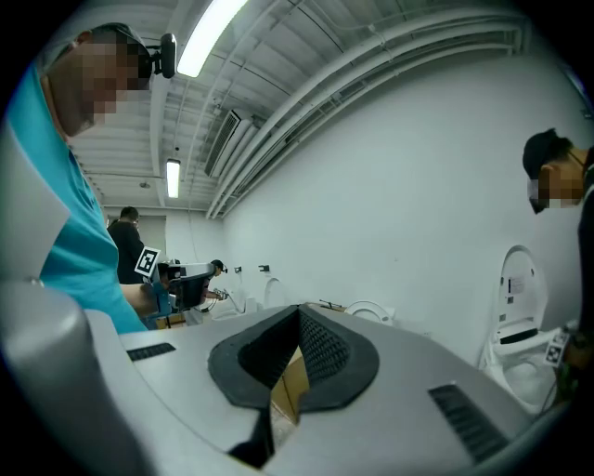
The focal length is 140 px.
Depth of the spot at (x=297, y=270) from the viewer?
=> From where the picture was taken, the spot at (x=297, y=270) is about 1.66 m away.
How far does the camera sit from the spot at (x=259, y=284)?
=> The camera sees the spot at (x=259, y=284) at a depth of 2.30 m.
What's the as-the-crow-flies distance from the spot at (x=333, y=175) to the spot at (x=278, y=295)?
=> The vector from the spot at (x=333, y=175) to the spot at (x=278, y=295) has a length of 1.45 m.
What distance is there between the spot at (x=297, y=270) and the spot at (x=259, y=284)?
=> The spot at (x=297, y=270) and the spot at (x=259, y=284) sit about 1.01 m from each other.
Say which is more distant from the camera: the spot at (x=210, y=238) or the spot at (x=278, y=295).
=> Out of the spot at (x=210, y=238) and the spot at (x=278, y=295), the one further from the camera is the spot at (x=210, y=238).
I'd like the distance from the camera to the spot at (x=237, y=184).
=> The depth at the spot at (x=237, y=184) is 2.31 m.
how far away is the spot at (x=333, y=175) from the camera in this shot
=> Seen from the camera, the spot at (x=333, y=175) lies at a depth of 1.32 m.
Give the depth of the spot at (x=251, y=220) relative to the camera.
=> The depth of the spot at (x=251, y=220) is 2.50 m.
